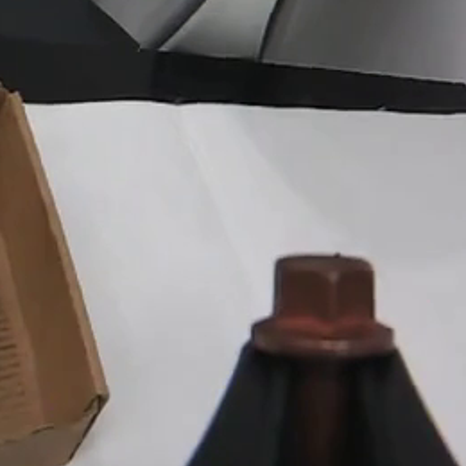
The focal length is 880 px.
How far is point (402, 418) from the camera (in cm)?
9.5
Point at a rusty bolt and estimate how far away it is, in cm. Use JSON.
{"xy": [321, 318], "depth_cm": 10.4}
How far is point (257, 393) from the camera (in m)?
0.099
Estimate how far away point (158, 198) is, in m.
0.447
